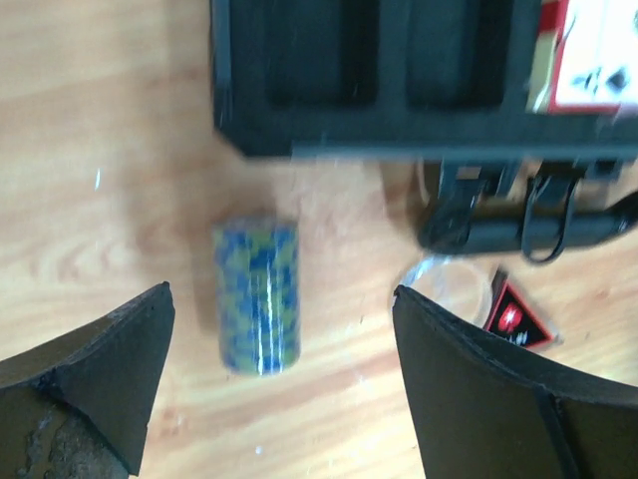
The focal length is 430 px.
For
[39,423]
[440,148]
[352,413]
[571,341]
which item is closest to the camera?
[39,423]

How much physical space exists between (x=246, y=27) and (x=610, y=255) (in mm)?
260

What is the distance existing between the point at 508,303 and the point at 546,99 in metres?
0.131

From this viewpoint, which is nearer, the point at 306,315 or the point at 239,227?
the point at 239,227

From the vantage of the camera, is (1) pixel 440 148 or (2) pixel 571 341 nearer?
(1) pixel 440 148

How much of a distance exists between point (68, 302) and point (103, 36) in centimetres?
12.1

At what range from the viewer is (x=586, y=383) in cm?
7.5

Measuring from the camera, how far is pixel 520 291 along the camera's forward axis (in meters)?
0.264

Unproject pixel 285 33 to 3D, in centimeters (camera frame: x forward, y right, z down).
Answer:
(16.4, -1.3, -7.8)

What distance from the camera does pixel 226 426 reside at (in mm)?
238

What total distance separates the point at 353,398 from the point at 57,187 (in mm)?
194

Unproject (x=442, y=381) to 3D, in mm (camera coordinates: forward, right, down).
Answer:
(106, 29, 34)

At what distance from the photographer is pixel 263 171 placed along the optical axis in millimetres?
206

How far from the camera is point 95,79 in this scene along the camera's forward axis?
175 millimetres

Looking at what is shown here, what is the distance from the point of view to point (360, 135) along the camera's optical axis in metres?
0.160

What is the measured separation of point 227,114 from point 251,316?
84mm

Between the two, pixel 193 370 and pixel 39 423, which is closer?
pixel 39 423

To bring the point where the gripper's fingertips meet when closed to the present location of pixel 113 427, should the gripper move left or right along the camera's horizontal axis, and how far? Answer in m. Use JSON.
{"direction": "left", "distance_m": 0.033}

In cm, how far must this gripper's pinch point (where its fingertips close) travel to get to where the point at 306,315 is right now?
8.7

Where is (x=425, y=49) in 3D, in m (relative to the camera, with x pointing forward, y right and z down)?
(0.179, 0.043, -0.077)

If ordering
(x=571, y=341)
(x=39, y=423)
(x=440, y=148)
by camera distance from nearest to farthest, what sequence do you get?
1. (x=39, y=423)
2. (x=440, y=148)
3. (x=571, y=341)

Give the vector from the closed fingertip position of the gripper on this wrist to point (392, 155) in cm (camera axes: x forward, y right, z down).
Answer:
(1.7, 4.0, -5.1)

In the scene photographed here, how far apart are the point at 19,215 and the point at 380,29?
0.168 m

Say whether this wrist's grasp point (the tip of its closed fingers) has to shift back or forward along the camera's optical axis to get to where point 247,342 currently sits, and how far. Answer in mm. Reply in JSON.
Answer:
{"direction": "forward", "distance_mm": 37}

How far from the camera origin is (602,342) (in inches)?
11.79

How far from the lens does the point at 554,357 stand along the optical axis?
0.291 meters

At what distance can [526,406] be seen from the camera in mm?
71
